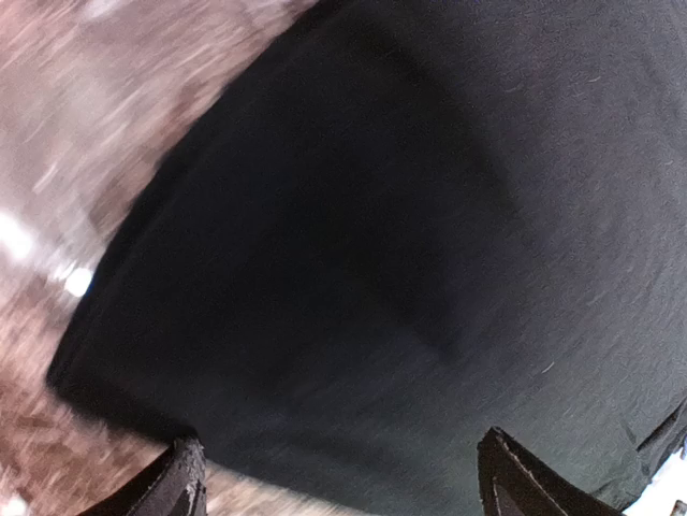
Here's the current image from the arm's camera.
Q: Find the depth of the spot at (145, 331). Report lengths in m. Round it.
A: 0.08 m or so.
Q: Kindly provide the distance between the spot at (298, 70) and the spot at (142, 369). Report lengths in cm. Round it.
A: Approximately 8 cm.
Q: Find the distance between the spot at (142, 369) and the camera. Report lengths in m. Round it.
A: 0.09 m, roughly.
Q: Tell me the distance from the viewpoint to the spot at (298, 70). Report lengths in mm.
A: Roughly 78 mm.
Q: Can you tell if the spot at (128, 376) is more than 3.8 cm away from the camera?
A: Yes
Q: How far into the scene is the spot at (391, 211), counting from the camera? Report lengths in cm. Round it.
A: It's 9 cm away.
